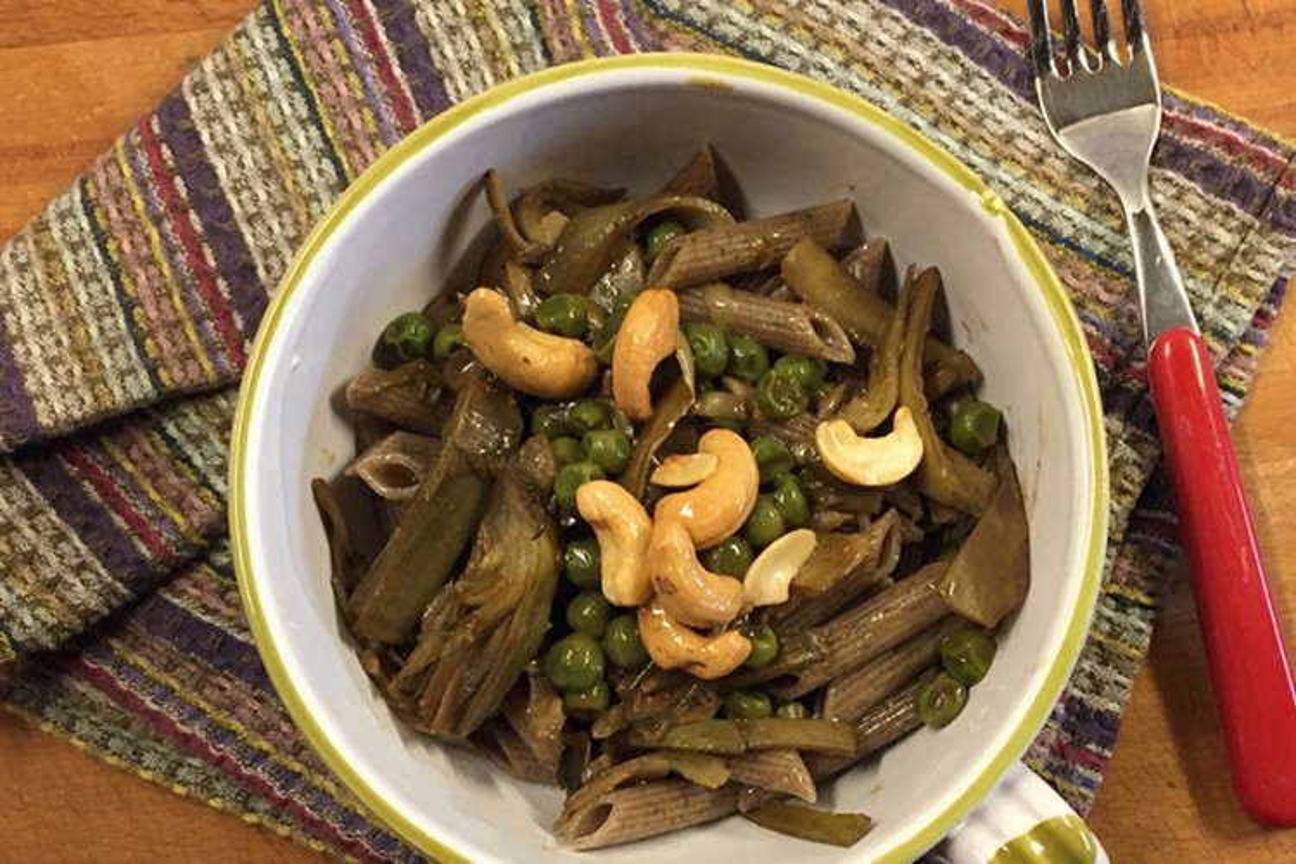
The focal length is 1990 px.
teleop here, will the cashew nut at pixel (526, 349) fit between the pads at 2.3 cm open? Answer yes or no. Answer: yes
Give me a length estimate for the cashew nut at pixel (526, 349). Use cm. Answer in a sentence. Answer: Measured end to end, the cashew nut at pixel (526, 349) is approximately 2.6 cm.
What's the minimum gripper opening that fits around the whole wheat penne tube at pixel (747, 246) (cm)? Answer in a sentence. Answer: The breadth of the whole wheat penne tube at pixel (747, 246) is about 0.9 cm.
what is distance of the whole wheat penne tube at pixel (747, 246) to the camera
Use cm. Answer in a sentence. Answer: The distance from the camera to the whole wheat penne tube at pixel (747, 246) is 37.1 cm.
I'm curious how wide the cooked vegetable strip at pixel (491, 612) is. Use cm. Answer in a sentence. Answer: The cooked vegetable strip at pixel (491, 612) is approximately 1.9 cm in width.
